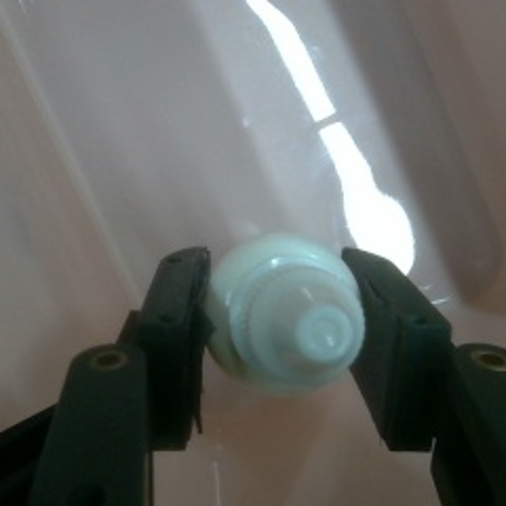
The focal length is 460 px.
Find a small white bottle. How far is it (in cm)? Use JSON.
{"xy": [287, 327], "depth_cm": 7.3}
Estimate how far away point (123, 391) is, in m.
0.06
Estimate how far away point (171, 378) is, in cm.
7.4
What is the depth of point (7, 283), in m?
0.18
